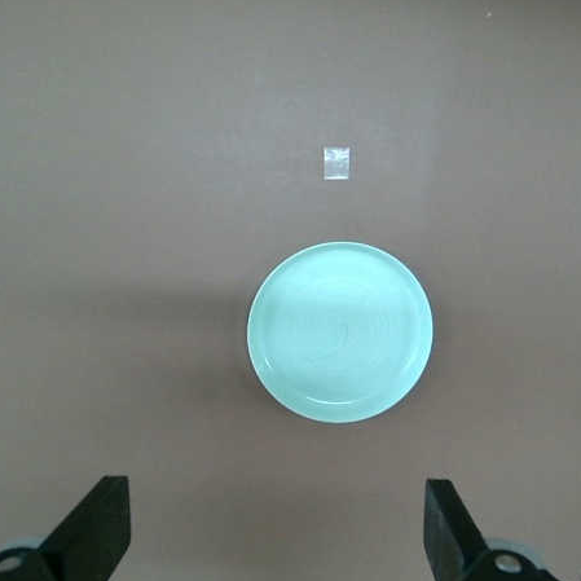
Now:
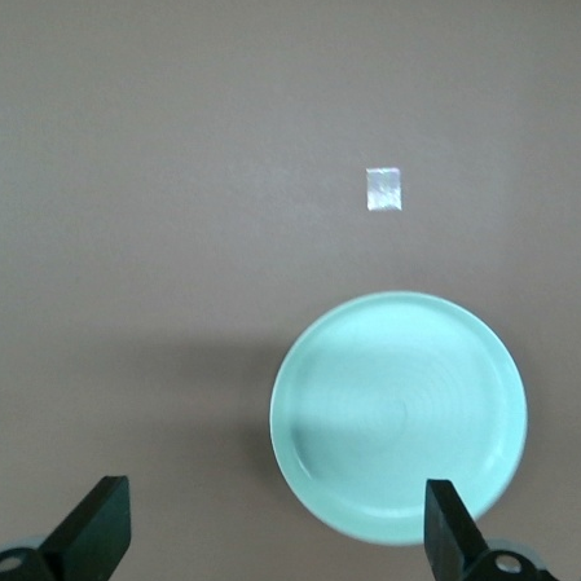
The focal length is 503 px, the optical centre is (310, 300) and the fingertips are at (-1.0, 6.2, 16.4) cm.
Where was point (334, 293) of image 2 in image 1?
[297, 241]
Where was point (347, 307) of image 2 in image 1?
[306, 252]
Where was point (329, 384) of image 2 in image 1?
[291, 311]
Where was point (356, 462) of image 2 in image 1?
[312, 368]
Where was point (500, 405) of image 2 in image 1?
[415, 325]
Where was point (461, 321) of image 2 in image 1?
[389, 264]
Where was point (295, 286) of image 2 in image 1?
[267, 235]
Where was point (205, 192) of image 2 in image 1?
[199, 160]
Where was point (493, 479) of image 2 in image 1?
[408, 379]
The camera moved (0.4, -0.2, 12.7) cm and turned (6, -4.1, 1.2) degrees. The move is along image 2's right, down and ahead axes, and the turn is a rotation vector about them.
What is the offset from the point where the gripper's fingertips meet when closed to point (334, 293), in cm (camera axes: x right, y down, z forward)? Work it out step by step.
In image 1: (297, 241)
Lens distortion: small
Without the rotation = (297, 241) rotated by (-6, 4.1, -1.2) degrees = (332, 294)
Parallax in x = 332 − 334 = -2 px, too small to triangulate
Estimated depth ≈ 36.9 cm
Right of the camera = (x − centre x) × depth ÷ focal length = (334 − 310) × 36.9 ÷ 503 = 1.8 cm
Down from the camera = (y − centre y) × depth ÷ focal length = (293 − 300) × 36.9 ÷ 503 = -0.5 cm
From the fingertips = (right, down, depth) − fingertips = (1.8, -0.5, 36.9) − (-1.0, 6.2, 16.4) = (2.8, -6.7, 20.5) cm
Would closing now pinch that exact spot? no
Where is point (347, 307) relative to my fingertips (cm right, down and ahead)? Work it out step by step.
In image 1: (306, 252)
Lens distortion: small
Without the rotation = (306, 252) rotated by (-6, 4.1, -1.2) degrees = (342, 305)
Parallax in x = 342 − 347 = -5 px, too small to triangulate
Estimated depth ≈ 36.2 cm
Right of the camera = (x − centre x) × depth ÷ focal length = (347 − 310) × 36.2 ÷ 503 = 2.7 cm
Down from the camera = (y − centre y) × depth ÷ focal length = (307 − 300) × 36.2 ÷ 503 = 0.5 cm
From the fingertips = (right, down, depth) − fingertips = (2.7, 0.5, 36.2) − (-1.0, 6.2, 16.4) = (3.7, -5.7, 19.8) cm
Would closing now pinch that exact spot? no
